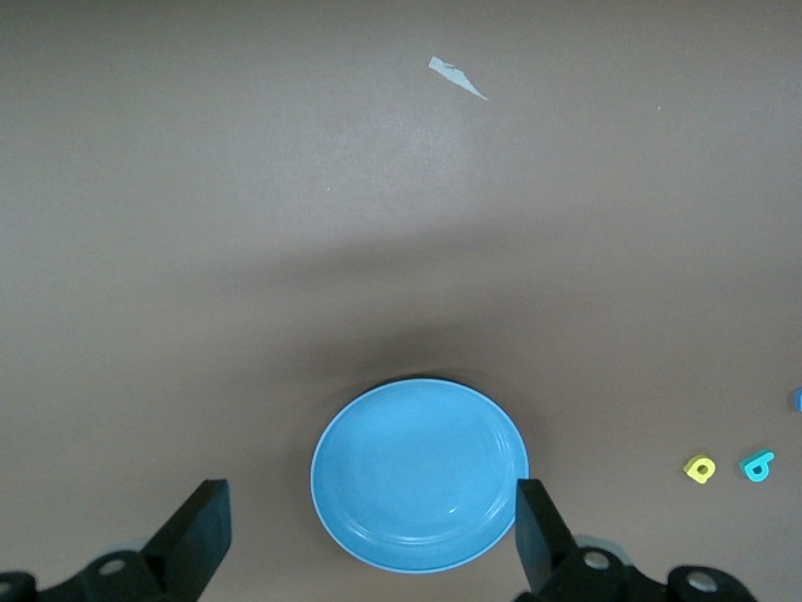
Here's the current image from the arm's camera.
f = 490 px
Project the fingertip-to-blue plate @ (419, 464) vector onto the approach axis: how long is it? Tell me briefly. The blue plate is 0.283 m ahead.
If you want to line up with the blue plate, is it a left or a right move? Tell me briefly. Right, I think.
